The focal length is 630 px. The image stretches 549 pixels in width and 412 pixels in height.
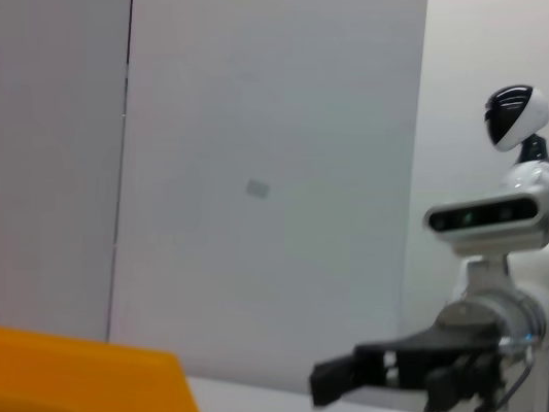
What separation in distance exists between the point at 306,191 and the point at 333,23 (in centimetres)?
21.9

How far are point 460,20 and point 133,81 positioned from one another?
199.1 cm

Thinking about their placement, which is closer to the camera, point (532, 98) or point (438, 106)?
point (532, 98)

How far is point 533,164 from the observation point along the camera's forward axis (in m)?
1.877

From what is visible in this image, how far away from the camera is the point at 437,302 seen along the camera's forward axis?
101.00 inches

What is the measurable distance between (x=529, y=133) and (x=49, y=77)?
1.628 m

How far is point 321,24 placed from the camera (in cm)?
82.2

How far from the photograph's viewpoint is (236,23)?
84.7 centimetres

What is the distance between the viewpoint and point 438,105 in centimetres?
256.3

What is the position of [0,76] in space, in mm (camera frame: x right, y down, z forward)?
(-273, -129, 636)

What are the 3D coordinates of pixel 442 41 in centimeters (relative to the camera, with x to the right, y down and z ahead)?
(67.6, -66.2, 255.8)

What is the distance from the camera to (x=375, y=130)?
2.652 feet

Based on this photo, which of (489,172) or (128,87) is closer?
(128,87)

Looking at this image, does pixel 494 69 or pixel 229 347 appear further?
pixel 494 69

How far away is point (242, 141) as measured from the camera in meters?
0.847

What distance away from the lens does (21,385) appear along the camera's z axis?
0.512 metres

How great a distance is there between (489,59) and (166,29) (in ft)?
6.418

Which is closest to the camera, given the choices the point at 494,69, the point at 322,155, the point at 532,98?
the point at 322,155

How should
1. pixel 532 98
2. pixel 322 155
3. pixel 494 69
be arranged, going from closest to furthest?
pixel 322 155 < pixel 532 98 < pixel 494 69

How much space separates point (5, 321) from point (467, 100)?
220.9 centimetres

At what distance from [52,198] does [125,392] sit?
32.5 centimetres

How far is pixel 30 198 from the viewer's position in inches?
27.55

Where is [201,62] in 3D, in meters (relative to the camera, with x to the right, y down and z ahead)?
(-0.099, -0.195, 0.859)
